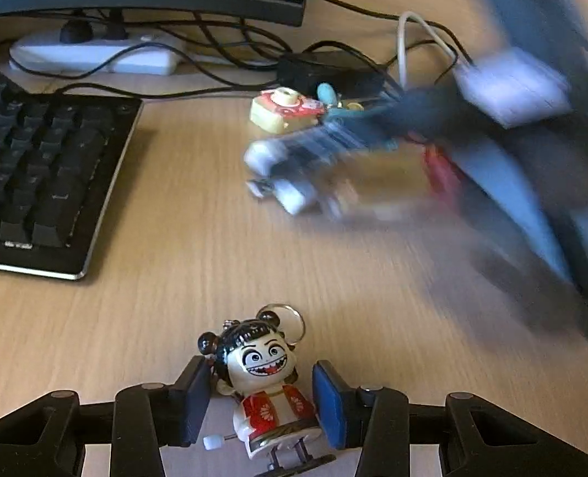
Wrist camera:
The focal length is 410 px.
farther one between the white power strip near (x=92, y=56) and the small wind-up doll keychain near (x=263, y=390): the white power strip
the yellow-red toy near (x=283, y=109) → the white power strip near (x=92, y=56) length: 21 cm
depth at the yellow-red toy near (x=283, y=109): 33 cm
